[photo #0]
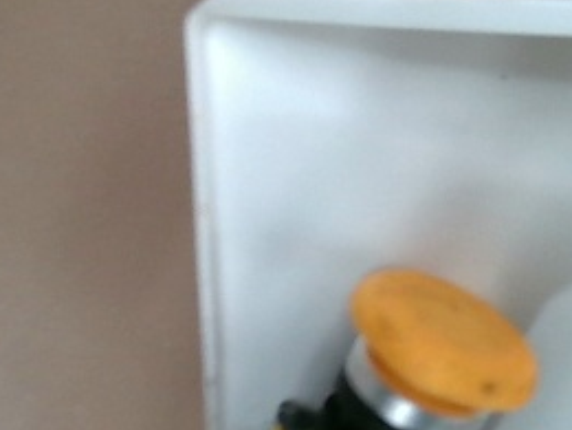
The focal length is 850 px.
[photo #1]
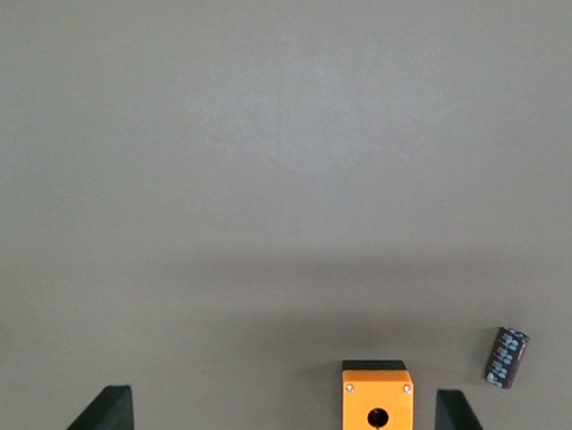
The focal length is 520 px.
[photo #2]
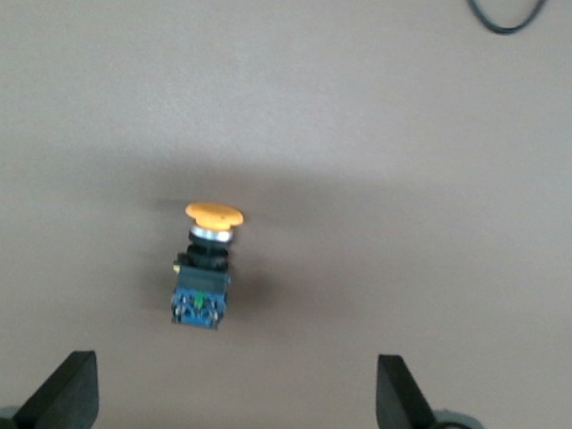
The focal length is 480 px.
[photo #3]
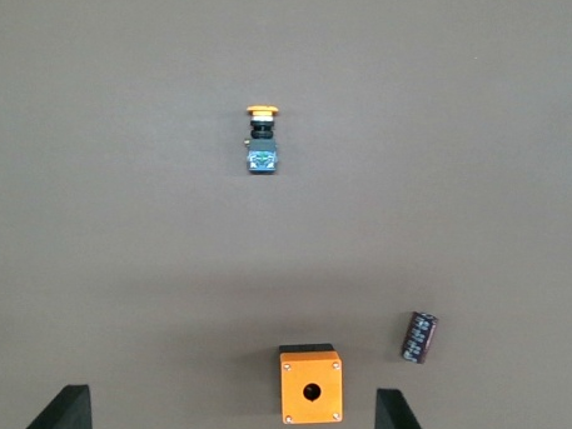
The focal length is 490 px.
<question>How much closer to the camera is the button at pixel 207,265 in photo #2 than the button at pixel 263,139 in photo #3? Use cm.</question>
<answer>27.2</answer>
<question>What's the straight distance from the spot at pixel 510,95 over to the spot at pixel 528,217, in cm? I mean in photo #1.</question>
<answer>13.5</answer>
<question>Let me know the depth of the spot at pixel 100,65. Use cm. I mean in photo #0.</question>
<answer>38.6</answer>
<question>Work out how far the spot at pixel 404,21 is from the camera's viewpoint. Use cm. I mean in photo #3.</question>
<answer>62.3</answer>
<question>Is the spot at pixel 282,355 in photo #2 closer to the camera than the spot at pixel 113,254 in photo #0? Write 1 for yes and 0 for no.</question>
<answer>1</answer>
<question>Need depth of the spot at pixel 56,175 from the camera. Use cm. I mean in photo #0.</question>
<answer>40.4</answer>
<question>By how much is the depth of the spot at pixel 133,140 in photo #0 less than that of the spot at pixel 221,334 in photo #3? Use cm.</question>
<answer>23.2</answer>
